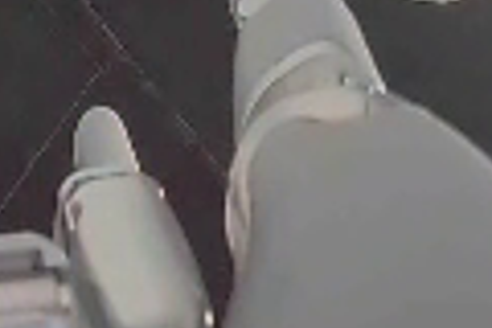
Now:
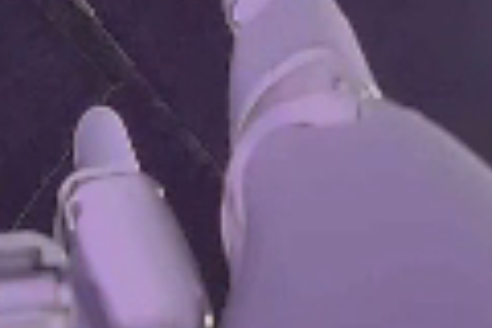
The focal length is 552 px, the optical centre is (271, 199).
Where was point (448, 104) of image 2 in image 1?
[437, 90]
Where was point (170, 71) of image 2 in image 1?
[158, 53]
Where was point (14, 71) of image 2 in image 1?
[1, 51]
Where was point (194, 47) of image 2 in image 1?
[183, 28]
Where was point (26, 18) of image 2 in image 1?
out of view
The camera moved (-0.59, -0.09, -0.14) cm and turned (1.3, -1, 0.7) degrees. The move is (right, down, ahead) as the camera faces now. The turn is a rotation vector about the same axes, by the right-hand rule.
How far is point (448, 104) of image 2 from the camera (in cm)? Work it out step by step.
In image 1: (437, 90)
Lens distortion: too large to triangulate
Estimated depth ≈ 110.4 cm
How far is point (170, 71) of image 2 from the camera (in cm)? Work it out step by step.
In image 1: (158, 53)
Lens distortion: too large to triangulate
Estimated depth ≈ 108.7 cm
